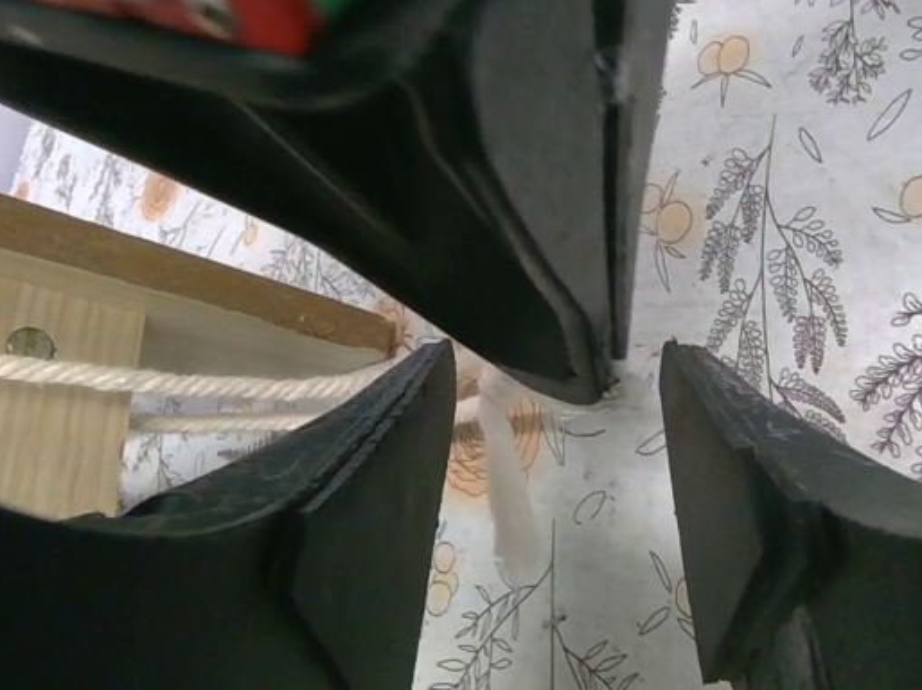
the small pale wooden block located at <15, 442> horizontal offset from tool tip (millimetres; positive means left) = +118
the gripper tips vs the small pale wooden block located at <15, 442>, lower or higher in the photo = higher
